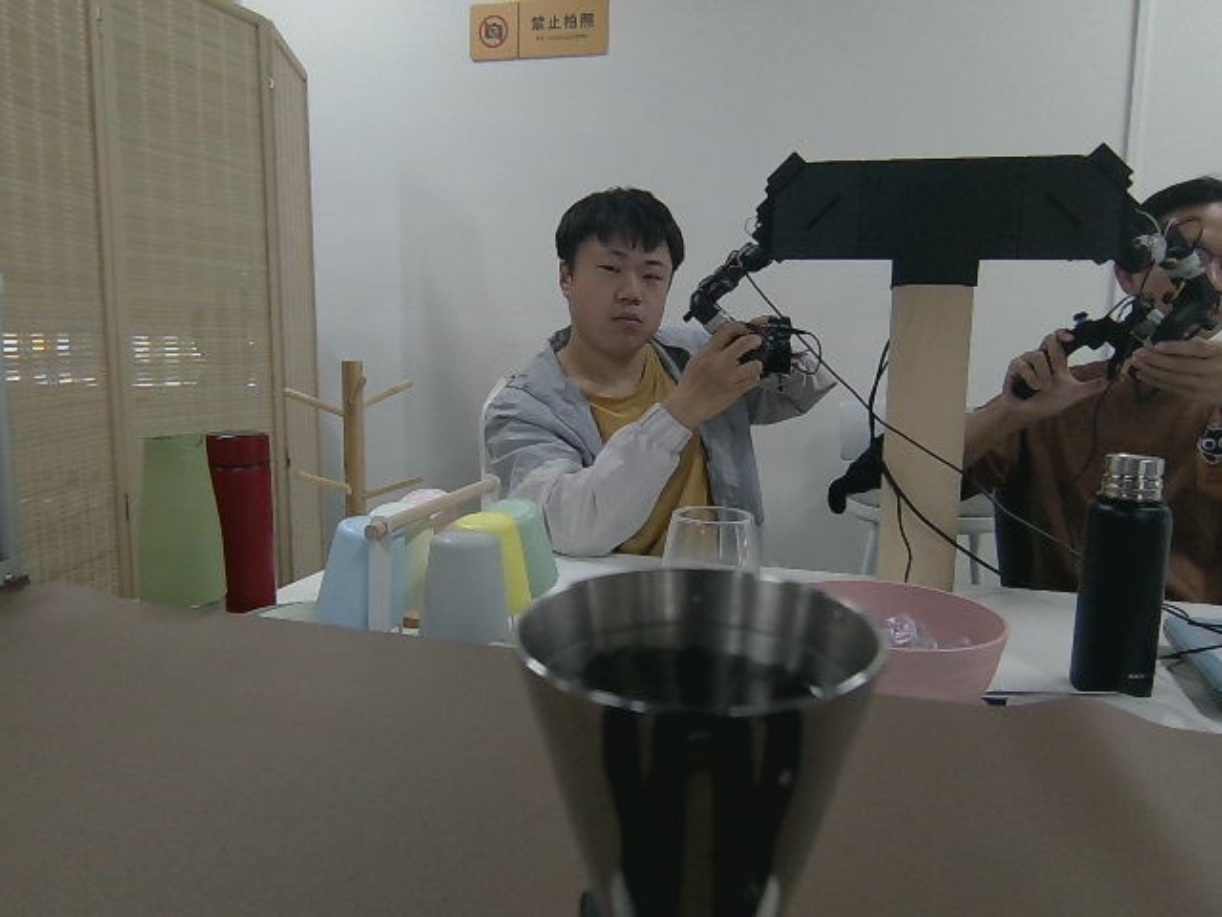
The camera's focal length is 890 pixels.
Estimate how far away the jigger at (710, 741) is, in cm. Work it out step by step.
Real span: about 4.4 cm
Opposite edges: (545, 741), (850, 741)
Span in the image = 850 - 545 = 305 px
Depth = focal length * real span / span in the image = 890 * 4.4 / 305 = 12.8 cm
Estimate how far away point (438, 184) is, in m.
2.561
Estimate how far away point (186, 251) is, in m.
1.629
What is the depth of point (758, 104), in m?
2.361
